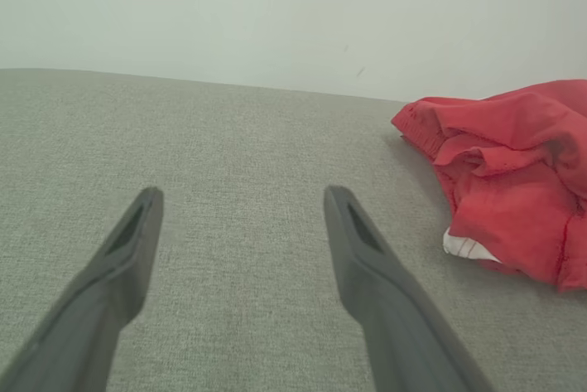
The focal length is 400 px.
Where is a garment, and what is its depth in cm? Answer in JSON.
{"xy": [536, 196], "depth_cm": 24.8}
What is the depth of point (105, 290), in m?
0.076
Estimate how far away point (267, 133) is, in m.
0.383
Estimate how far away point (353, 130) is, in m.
0.405
